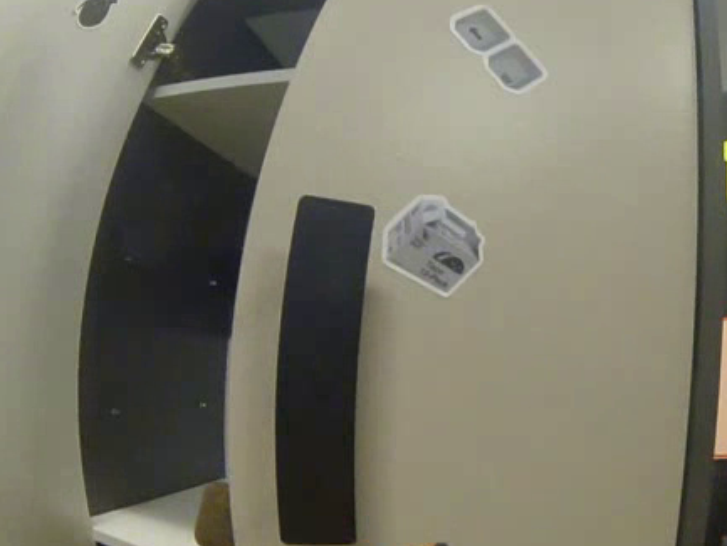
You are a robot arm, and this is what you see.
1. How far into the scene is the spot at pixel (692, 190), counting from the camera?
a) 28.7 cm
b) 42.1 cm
a) 28.7 cm
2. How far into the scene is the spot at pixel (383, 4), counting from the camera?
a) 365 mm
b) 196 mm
a) 365 mm
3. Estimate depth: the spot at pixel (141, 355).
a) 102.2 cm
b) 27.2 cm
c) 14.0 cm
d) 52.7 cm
d) 52.7 cm
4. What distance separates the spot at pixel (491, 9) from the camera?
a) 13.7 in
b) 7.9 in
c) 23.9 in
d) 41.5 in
a) 13.7 in
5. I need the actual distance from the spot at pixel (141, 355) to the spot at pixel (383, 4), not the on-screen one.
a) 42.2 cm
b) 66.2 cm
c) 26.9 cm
a) 42.2 cm
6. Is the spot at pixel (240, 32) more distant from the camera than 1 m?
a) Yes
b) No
b) No
